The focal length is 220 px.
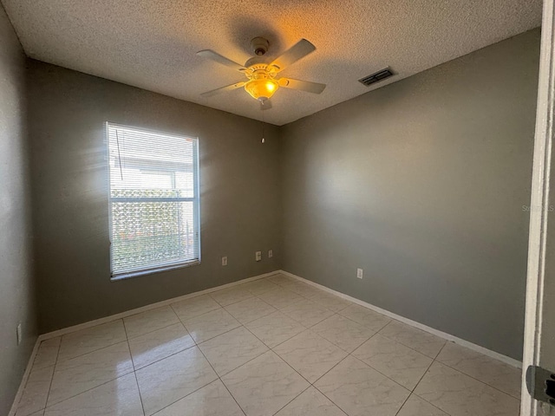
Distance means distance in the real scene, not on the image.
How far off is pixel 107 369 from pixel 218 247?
64.6 inches

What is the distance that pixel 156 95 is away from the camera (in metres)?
2.55

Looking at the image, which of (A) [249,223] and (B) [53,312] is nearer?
(B) [53,312]

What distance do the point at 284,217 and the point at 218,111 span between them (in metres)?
1.87

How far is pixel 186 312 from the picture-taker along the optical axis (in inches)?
97.6

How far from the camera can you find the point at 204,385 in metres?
1.53

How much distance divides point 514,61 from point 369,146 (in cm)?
120

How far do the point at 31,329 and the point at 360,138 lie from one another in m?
3.55

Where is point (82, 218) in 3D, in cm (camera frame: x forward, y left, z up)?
(215, 189, -11)

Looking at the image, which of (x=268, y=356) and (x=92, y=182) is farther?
(x=92, y=182)

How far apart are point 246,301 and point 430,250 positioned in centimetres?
208

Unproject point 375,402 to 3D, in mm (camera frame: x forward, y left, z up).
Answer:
(1396, -620, -1226)

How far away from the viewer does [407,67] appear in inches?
79.8

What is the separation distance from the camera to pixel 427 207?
211cm

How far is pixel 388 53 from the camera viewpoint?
184 centimetres

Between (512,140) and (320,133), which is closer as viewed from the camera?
(512,140)

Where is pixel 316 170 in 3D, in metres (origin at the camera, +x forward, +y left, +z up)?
(3.15, -0.55, 0.54)

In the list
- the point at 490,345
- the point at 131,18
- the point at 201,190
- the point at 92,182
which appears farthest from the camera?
the point at 201,190

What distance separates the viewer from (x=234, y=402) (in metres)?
1.40

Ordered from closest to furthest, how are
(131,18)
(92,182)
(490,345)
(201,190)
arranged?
1. (131,18)
2. (490,345)
3. (92,182)
4. (201,190)

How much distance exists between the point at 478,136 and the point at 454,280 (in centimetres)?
124

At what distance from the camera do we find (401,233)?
230 centimetres

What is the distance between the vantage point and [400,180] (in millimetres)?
2293
